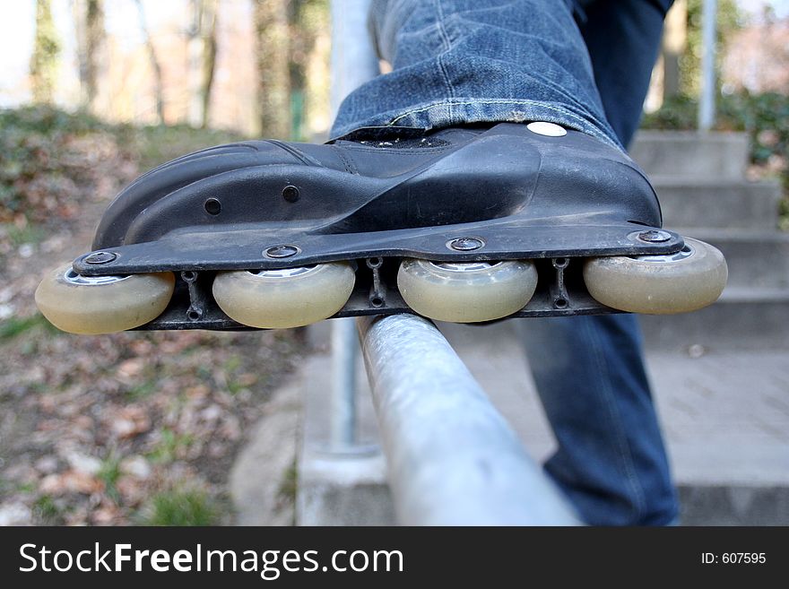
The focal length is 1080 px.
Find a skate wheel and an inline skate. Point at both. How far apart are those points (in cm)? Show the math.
Skate wheel: at (659, 279), depth ≈ 55.4 cm
Inline skate: at (385, 235), depth ≈ 58.8 cm
Gap across the image ≈ 14.3 cm
Depth gap = 58.8 - 55.4 = 3.4 cm
Total distance = √(gap across the image² + depth gap²) = √(14.3² + 3.4²) = 14.7 cm
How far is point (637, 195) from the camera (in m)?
0.600
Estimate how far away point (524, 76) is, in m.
0.617
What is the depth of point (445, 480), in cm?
38.4
